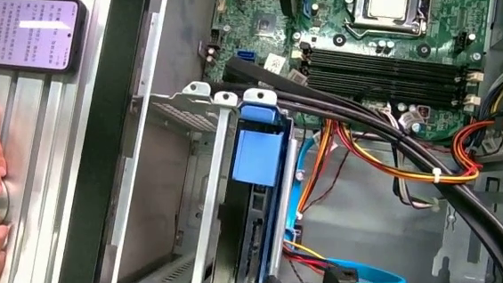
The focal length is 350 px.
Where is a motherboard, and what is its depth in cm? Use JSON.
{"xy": [381, 24], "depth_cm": 31.3}
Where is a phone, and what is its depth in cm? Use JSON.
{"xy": [25, 33], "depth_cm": 36.4}
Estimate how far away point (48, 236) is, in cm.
36.0
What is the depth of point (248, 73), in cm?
25.9
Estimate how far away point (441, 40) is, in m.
0.311
